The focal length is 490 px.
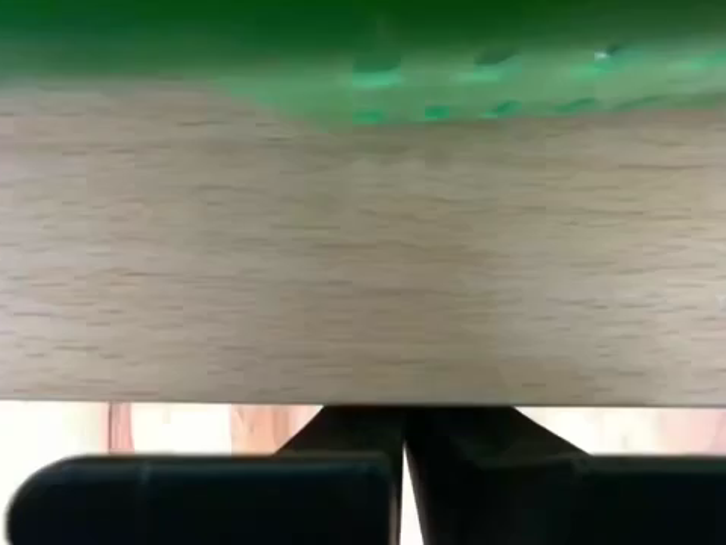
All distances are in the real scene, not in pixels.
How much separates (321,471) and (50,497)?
2.0cm

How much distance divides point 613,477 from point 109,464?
3.6 centimetres

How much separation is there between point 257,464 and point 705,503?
3.3 centimetres

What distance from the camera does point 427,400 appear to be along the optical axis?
68 mm

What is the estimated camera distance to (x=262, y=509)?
0.035 meters

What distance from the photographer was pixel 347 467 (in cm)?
3.5

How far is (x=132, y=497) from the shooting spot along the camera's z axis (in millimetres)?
35

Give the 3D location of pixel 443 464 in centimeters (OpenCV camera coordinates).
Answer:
(1.1, 2.7, 6.9)

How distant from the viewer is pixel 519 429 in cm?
6.5

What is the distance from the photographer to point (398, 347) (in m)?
0.067

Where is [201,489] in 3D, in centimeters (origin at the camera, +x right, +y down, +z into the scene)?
(-1.2, 1.6, 3.5)

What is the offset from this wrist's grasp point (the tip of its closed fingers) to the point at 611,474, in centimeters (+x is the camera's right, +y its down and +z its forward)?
(0.9, -0.6, -7.5)

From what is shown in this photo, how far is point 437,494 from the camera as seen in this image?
7.3 cm

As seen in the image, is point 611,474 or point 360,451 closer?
point 611,474

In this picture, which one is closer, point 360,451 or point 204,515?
point 204,515

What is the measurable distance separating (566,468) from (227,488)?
25 millimetres

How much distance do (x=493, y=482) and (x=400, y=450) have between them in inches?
0.66

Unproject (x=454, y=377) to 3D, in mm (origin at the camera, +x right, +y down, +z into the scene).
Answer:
(13, 14, 67)

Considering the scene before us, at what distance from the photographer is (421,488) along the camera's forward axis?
0.275ft

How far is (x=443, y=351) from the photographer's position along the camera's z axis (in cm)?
6.7

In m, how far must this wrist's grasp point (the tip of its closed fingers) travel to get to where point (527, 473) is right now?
0.066
